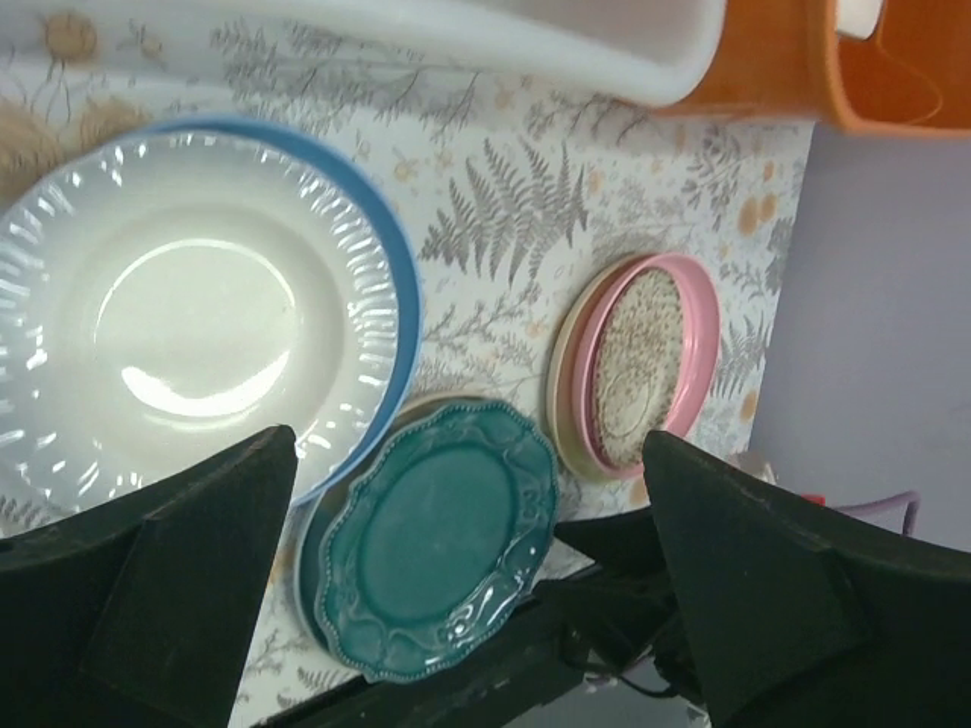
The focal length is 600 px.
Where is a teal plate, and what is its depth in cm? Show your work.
Position in the image: (436, 545)
Edge pixels: (347, 663), (527, 419)
Apparent size = √((527 - 347)² + (663 - 419)²) = 303 px
Actual size ≈ 19.6 cm
Distance from the camera = focal length · actual size / apparent size = 600 · 19.6 / 303 = 38.8 cm
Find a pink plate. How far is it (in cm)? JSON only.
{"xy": [695, 288], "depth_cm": 52.5}
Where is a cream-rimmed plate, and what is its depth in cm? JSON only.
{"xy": [197, 291], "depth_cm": 29.0}
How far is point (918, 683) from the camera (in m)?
0.06
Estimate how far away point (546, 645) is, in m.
0.57
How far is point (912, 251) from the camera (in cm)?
63.6
